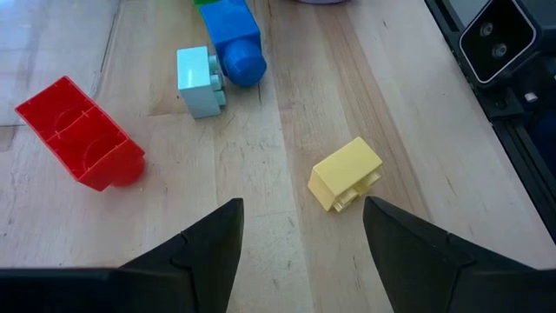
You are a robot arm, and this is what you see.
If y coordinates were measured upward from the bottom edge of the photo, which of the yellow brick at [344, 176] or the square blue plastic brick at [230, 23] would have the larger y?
the square blue plastic brick
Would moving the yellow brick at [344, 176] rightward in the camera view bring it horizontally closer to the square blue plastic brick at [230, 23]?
no
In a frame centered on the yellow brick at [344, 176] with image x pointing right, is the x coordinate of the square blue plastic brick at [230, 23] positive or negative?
negative
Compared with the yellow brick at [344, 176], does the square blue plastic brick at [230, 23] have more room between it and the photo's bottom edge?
yes
